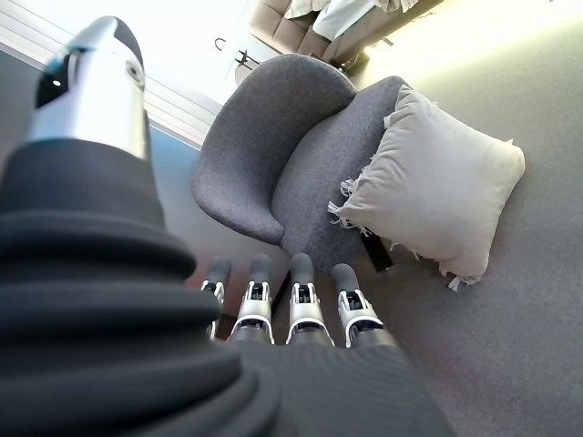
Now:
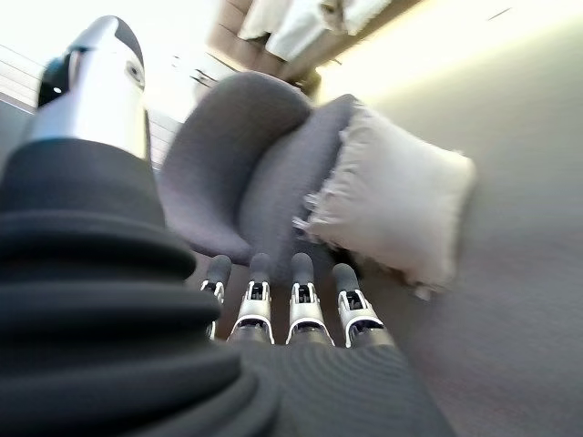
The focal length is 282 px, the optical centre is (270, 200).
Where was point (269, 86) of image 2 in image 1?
[311, 70]
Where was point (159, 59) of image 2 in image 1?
[205, 41]
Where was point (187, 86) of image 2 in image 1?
[229, 68]
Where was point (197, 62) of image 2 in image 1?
[240, 44]
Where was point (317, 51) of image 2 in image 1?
[365, 30]
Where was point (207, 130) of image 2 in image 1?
[248, 113]
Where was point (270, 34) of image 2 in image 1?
[317, 12]
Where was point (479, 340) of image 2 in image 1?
[510, 334]
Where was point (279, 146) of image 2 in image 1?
[317, 130]
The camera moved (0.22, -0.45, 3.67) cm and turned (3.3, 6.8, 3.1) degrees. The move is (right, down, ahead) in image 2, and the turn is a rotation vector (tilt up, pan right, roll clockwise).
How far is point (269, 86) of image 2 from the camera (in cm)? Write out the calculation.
Same point in image 1: (311, 70)
Lens distortion: small
Without the rotation = (311, 70) rotated by (-3.3, -6.8, -3.1) degrees = (270, 89)
Disparity in y = 89 - 86 = 3 px, too small to triangulate
Depth by eye: about 99.1 cm
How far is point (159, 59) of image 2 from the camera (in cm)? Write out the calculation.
Same point in image 1: (205, 41)
Lens distortion: small
Without the rotation = (205, 41) rotated by (-3.3, -6.8, -3.1) degrees = (163, 61)
Disparity in x = 163 - 159 = 4 px, too small to triangulate
Depth by eye: about 202.1 cm
